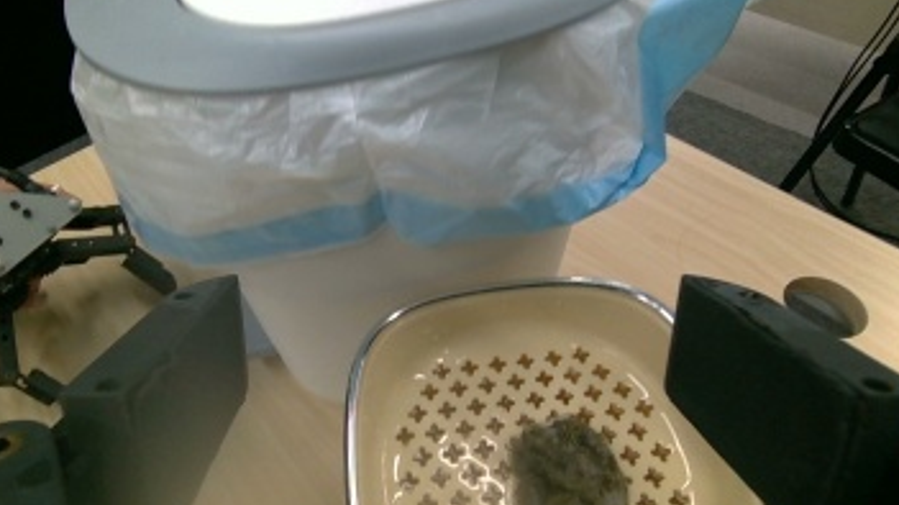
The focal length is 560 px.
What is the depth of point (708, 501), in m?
0.204
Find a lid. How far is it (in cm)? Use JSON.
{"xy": [185, 26], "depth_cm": 15.7}
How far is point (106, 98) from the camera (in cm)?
16.8
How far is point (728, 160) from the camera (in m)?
1.449
